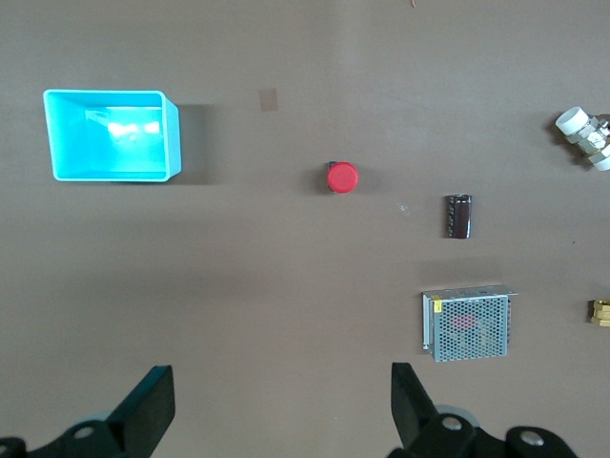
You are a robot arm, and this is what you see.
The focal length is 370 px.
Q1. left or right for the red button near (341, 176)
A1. Right

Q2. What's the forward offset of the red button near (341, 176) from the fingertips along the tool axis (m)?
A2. 0.300 m

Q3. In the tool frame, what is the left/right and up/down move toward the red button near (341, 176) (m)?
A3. 0.051 m to the right and 0.105 m up

